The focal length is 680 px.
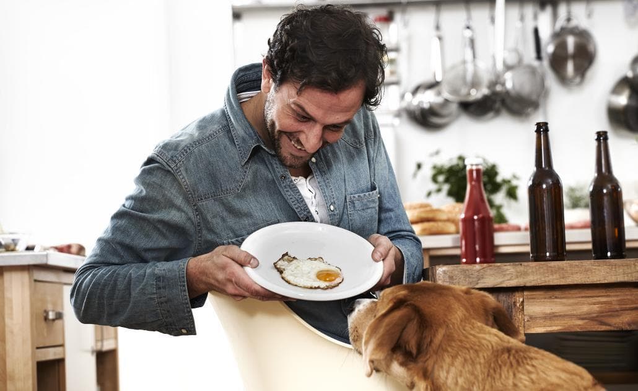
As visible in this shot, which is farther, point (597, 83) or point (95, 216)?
point (597, 83)

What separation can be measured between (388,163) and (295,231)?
1.67ft

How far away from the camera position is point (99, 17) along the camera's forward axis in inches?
153

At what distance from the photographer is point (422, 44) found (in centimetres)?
509

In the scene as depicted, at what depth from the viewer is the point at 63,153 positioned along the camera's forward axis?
3.75 metres

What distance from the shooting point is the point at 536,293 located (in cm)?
155

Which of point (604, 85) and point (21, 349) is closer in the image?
point (21, 349)

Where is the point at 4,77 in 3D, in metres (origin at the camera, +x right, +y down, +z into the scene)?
(-1.69, -0.63, 3.64)

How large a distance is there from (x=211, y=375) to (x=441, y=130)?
2544mm

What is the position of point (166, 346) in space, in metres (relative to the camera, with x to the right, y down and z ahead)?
(-0.80, 0.79, 3.56)

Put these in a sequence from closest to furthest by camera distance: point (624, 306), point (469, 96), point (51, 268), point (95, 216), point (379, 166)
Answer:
1. point (624, 306)
2. point (379, 166)
3. point (51, 268)
4. point (95, 216)
5. point (469, 96)

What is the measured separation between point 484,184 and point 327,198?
2835 mm

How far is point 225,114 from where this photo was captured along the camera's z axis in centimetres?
181

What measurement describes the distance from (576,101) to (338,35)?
3882mm

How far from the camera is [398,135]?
4996 millimetres

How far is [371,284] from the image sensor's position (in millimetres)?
1543

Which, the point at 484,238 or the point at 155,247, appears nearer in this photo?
the point at 155,247

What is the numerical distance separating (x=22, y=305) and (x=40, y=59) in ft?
6.38

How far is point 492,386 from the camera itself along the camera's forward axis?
124 cm

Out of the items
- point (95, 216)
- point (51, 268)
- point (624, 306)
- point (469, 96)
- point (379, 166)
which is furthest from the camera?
point (469, 96)

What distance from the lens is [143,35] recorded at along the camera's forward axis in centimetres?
388

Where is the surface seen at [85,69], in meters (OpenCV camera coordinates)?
(-1.32, -0.71, 3.84)

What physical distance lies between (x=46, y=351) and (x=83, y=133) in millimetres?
1684
